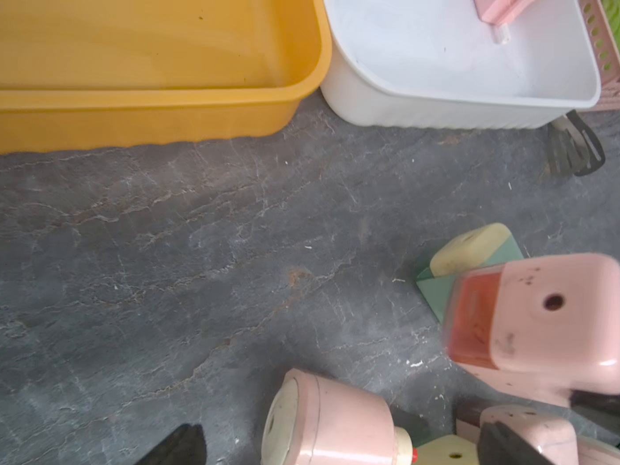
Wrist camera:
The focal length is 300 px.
> in the photo, does the pink sharpener near (335, 447) have to go down or up to get to the yellow bin near (70, 74)?
up
> Taking the yellow bin near (70, 74) as the fixed target, in which direction, right or left, must the pink sharpener near (335, 447) travel within the frame?
left
> If the robot moves its gripper to the right, does the gripper move away from the white bin near (423, 69)?
no
> For the white bin near (423, 69) to reach the pink sharpener near (335, 447), which depth direction relative to the camera is needed: farther or closer?
closer
> So to get the white bin near (423, 69) to the yellow bin near (70, 74), are we moving it closer to the camera or farther from the camera?
closer
> If the pink sharpener near (335, 447) were slid to the white bin near (423, 69), which way would it move in the image, down or up?
up
